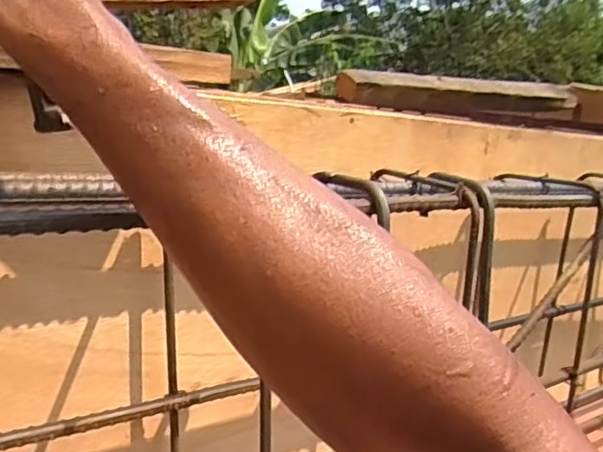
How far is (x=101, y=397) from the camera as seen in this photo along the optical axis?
18.65 inches

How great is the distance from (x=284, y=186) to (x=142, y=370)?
29.9cm

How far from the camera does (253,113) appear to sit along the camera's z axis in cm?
49.7

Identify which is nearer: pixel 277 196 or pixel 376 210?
pixel 277 196

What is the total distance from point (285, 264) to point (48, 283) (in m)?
0.262

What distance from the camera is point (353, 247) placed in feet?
0.784

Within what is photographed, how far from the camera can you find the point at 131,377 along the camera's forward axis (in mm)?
485

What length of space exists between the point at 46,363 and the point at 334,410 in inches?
10.97

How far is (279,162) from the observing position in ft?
0.848

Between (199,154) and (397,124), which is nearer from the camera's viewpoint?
(199,154)

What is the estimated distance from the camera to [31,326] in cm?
43.2

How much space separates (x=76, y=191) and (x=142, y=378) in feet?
0.663

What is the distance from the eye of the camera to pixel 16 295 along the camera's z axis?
42.2 cm

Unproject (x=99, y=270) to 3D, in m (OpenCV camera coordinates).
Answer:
(-0.146, 0.032, 0.449)

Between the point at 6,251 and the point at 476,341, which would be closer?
the point at 476,341

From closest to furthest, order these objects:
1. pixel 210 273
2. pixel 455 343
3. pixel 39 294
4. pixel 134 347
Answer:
pixel 455 343
pixel 210 273
pixel 39 294
pixel 134 347

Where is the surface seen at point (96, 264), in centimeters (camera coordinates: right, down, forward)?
(-14.7, 2.7, 44.7)

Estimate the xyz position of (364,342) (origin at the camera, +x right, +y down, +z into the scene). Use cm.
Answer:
(2.3, 4.3, 22.6)

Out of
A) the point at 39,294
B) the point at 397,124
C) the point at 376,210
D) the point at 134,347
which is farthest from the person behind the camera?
the point at 397,124

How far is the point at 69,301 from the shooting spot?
443mm

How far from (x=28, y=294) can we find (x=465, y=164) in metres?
0.447

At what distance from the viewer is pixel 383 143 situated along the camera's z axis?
59.1 centimetres

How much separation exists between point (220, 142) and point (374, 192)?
0.551ft
